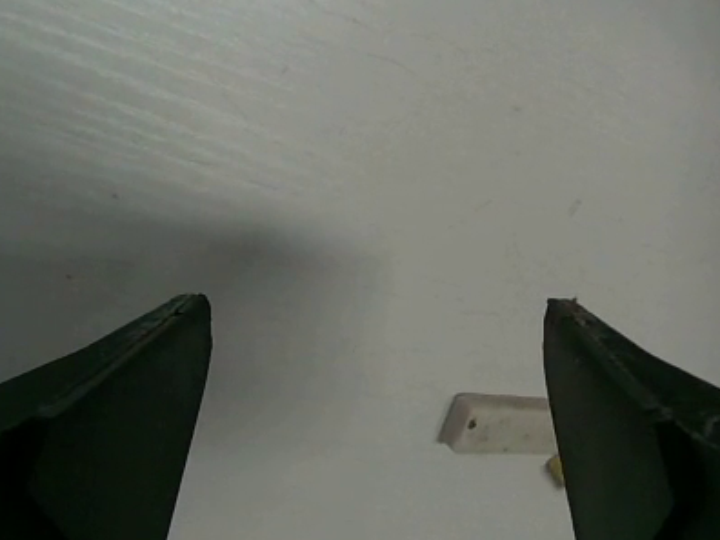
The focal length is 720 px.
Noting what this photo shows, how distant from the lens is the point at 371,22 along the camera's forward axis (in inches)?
7.92

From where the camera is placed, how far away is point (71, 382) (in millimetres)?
98

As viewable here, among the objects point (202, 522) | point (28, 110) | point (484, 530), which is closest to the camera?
point (28, 110)

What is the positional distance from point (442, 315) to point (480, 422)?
0.047 m

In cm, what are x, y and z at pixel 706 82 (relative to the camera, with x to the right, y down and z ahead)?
(13.3, -7.2, 26.2)

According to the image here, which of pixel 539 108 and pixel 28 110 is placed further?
pixel 539 108

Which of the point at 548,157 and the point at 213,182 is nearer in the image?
the point at 213,182

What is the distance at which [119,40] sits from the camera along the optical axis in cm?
17.8

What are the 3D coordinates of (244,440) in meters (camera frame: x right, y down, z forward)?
(-0.038, 0.057, 0.243)

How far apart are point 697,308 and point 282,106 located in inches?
8.56

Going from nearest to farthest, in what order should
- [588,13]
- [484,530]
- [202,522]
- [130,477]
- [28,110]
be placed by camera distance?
[130,477]
[28,110]
[588,13]
[202,522]
[484,530]

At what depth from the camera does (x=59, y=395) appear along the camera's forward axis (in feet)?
0.307

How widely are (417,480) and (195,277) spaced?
0.130m

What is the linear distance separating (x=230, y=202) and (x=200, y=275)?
2.4 centimetres

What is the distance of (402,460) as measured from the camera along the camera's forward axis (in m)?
0.277

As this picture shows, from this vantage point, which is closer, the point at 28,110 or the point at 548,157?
the point at 28,110

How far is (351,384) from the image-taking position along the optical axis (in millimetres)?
252

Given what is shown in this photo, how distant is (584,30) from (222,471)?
19.1 cm

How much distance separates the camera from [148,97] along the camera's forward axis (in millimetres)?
186

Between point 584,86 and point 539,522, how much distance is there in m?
0.201

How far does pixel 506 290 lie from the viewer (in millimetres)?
263

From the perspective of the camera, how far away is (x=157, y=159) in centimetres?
19.4

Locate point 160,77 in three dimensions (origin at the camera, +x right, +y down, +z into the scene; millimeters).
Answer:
(-51, -50, 185)
